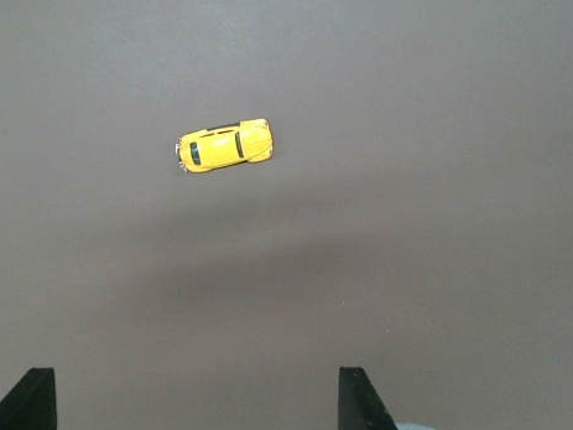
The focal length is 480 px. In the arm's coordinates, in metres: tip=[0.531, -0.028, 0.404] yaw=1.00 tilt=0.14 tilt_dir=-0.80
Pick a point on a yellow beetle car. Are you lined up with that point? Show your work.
Yellow beetle car: at (207, 150)
Spot straight below the gripper: (231, 167)
Gap right in the picture ≈ -0.026 m
Gap up in the picture ≈ 0.024 m
Picture right, in the arm's axes = (cos(yaw), sin(yaw)) = (cos(1.00), sin(1.00)) = (0.540, 0.841)
Picture up, in the arm's axes = (-sin(yaw), cos(yaw)) = (-0.841, 0.540)
Move = gap right · picture right + gap up · picture up = -0.026 · (0.540, 0.841) + 0.024 · (-0.841, 0.540) = (-0.034, -0.009) m
Goal = tip + move = (0.531, -0.028) + (-0.034, -0.009) = (0.497, -0.037) m
Distance to move = √((-0.034)² + (-0.009)²) = 0.035 m
Lined up (within 0.02 m)? 0.035 ≥ 0.02, so no
